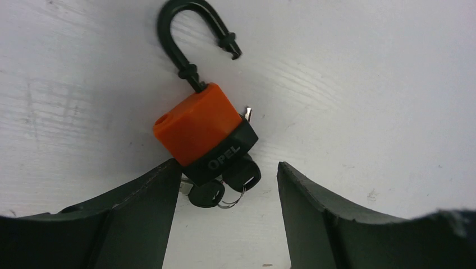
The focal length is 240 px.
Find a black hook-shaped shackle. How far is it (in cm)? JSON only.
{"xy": [174, 45], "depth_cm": 12.0}
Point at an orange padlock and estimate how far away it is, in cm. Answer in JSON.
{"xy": [196, 123], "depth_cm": 12.3}
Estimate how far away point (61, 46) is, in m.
0.106
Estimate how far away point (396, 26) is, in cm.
16.9
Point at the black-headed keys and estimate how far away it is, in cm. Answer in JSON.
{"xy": [210, 193], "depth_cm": 15.7}
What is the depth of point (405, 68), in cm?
19.0
